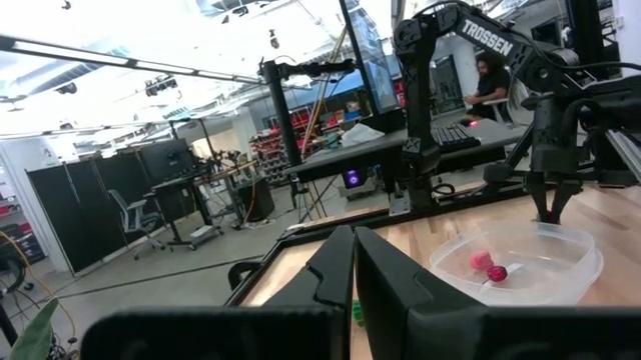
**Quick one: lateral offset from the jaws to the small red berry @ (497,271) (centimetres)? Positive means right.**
+22.5

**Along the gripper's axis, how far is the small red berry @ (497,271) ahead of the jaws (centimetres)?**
27.5

